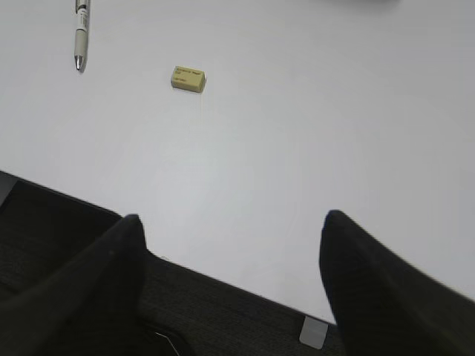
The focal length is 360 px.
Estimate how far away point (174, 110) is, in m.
0.377
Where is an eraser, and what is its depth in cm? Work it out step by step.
Pixel: (185, 78)
Edge pixels: (172, 76), (204, 82)
Span in the image = √((204 − 172)² + (82 − 76)²) = 33 px
Actual span ≈ 3.4 cm
Depth = focal length × actual span ÷ span in the image = 360 × 3.4 ÷ 33 = 37.1 cm
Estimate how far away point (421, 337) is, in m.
0.062
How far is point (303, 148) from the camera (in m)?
0.358
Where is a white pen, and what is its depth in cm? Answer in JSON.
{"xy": [79, 64], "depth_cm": 39.9}
